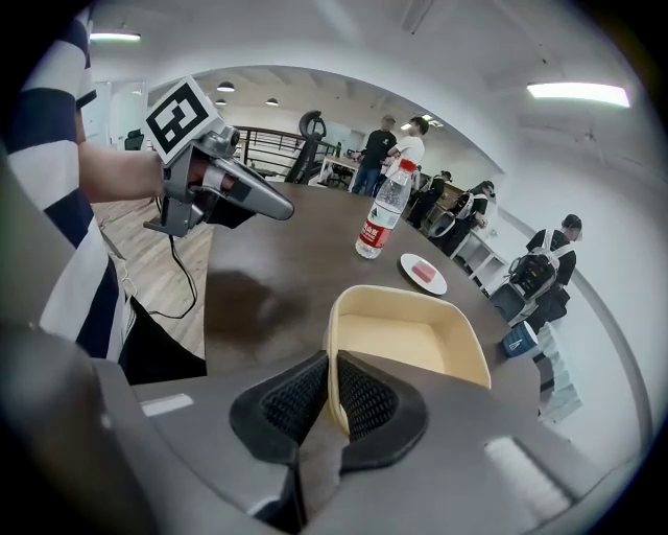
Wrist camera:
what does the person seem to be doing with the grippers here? it looks like they're using hand-held grippers to grab or move the cream container on the table.
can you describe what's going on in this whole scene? it's a bright white room seen through a fisheye lens, with a dark round table in the foreground and grippers working around it. there's a plastic bottle, a small plate with something pink on it and a cream container on the table. several people are standing or sitting in the background, some wearing backpack-like gear.
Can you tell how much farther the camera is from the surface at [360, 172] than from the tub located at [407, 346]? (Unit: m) The surface at [360, 172] is farther by 2.325 m.
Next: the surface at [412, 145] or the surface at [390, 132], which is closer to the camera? The surface at [412, 145] is nearer.
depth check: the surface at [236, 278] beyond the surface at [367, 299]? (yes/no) Yes.
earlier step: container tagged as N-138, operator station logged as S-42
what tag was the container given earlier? the container was tagged N-138.
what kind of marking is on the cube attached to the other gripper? it has a black and white square marker pattern, like a fiducial tag.
